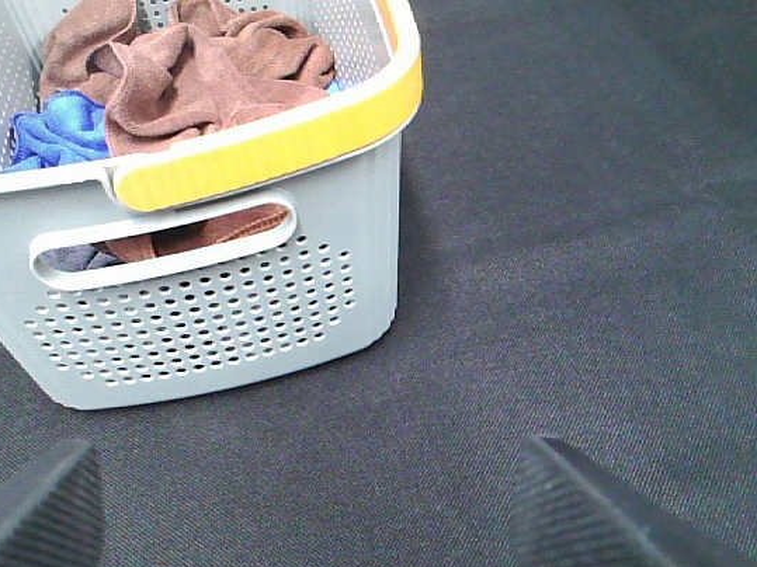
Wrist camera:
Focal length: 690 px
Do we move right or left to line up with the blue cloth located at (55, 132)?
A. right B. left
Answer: B. left
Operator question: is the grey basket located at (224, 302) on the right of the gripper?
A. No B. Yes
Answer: A. No
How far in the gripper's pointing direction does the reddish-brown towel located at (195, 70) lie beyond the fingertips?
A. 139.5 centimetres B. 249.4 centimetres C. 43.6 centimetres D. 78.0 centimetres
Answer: C. 43.6 centimetres
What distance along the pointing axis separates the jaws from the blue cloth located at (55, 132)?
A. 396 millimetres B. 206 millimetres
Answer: A. 396 millimetres
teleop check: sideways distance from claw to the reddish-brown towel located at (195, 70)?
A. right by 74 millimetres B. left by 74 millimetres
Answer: B. left by 74 millimetres
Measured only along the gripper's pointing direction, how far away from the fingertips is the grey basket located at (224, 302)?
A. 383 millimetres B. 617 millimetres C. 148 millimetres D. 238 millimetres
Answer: D. 238 millimetres
